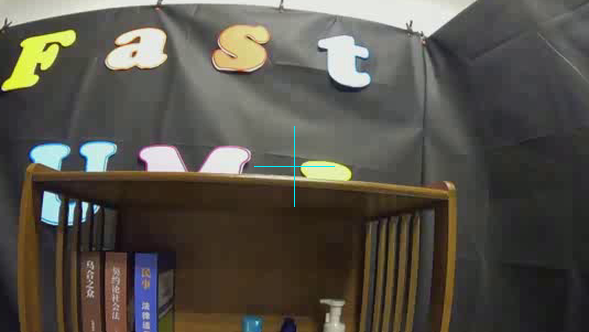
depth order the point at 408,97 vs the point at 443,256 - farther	the point at 408,97
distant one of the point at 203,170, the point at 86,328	the point at 203,170
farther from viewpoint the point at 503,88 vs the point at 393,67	the point at 393,67
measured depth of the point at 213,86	113 cm
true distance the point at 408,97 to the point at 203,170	76 cm
